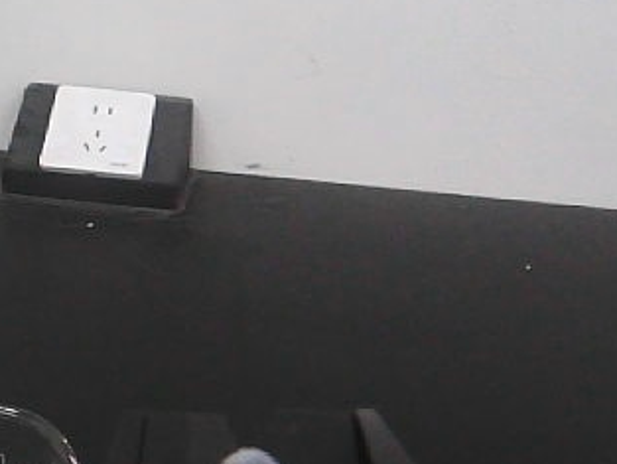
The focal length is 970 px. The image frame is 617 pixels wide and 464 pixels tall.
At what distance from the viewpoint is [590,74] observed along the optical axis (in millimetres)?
796

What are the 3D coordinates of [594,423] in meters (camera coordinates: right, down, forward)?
(0.163, 0.110, 0.573)

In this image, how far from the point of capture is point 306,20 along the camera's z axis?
0.780 metres

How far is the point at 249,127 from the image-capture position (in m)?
0.822

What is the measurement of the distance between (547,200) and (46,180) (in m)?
0.419

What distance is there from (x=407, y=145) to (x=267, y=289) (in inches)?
8.66

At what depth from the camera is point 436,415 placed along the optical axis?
563 millimetres

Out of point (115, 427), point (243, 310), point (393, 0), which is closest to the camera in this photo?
point (115, 427)

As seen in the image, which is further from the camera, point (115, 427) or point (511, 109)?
point (511, 109)

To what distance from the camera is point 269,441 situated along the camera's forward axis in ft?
0.355

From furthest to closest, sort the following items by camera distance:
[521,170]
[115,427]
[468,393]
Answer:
[521,170] → [468,393] → [115,427]

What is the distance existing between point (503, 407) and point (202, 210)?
0.995 feet

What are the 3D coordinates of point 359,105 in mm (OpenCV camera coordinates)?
(42, -105, 811)

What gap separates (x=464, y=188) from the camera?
84.2cm

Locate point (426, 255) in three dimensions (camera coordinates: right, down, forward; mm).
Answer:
(89, 18, 743)

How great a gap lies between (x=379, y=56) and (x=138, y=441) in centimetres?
70.6

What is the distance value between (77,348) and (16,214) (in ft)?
0.636

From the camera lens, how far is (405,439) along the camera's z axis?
1.778 ft

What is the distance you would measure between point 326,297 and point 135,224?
169mm

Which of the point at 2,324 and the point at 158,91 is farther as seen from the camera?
the point at 158,91

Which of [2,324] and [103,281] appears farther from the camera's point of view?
[103,281]

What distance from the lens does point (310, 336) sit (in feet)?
2.052

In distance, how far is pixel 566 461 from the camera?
0.539 m
